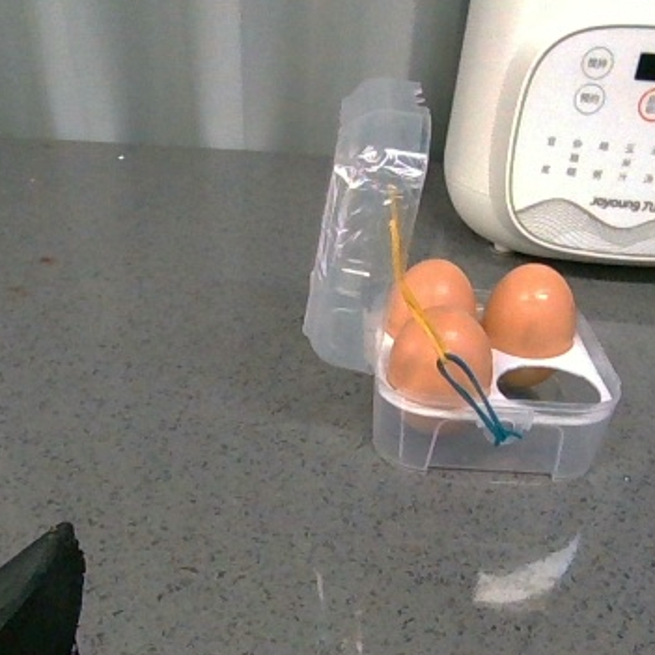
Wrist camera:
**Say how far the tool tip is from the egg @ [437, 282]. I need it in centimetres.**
24.5 cm from the fingertips.

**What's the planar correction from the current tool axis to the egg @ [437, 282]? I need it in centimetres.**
Move 4.5 cm right and 5.3 cm down.

